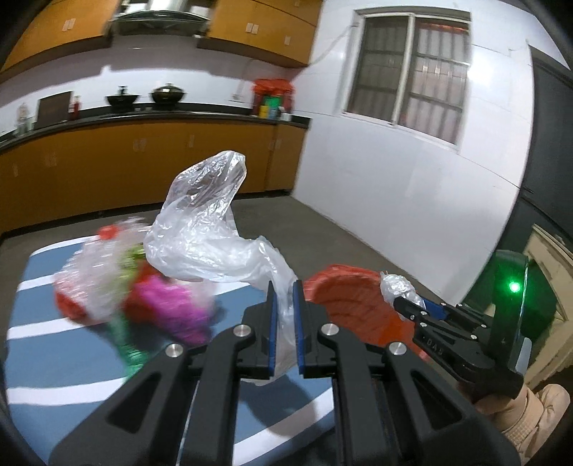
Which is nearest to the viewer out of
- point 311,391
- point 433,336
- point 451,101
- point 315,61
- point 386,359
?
point 386,359

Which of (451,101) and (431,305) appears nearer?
(431,305)

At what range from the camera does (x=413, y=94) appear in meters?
1.326

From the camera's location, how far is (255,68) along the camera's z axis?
1.889 meters

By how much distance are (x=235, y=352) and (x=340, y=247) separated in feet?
5.377

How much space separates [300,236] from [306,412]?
148.1 centimetres

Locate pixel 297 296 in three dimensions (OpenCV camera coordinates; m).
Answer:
(0.006, 0.030, 0.105)

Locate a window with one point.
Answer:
[412, 90]

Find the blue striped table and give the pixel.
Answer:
(43, 358)

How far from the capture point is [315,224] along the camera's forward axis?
1.899 meters

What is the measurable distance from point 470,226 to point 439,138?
0.725m

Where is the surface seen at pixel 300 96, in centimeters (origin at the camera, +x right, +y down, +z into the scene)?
(15.9, -149.2, 204.4)

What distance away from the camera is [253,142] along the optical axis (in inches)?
71.46

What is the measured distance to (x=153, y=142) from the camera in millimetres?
1302

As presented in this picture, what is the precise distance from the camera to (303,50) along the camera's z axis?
5.581 ft

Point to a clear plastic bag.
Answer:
(204, 229)

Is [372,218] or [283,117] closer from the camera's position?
[372,218]

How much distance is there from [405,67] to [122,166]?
231.9cm

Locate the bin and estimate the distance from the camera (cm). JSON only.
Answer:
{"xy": [351, 301], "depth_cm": 52.5}

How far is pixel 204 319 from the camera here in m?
0.289

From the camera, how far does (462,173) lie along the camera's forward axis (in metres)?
1.033
